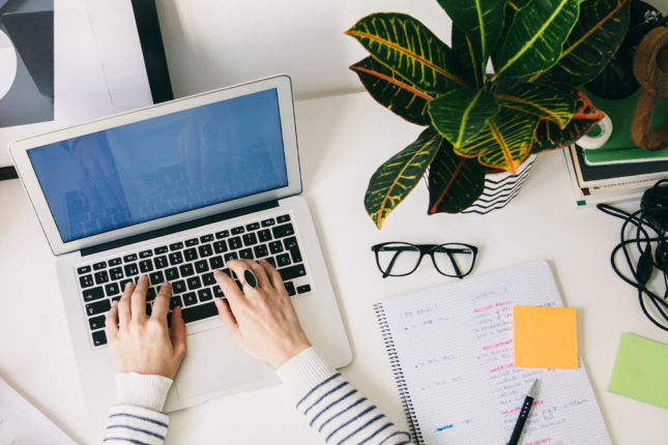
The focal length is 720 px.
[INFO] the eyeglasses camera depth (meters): 0.915
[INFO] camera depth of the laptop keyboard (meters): 0.897
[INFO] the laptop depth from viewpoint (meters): 0.911
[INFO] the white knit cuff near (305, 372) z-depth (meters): 0.844
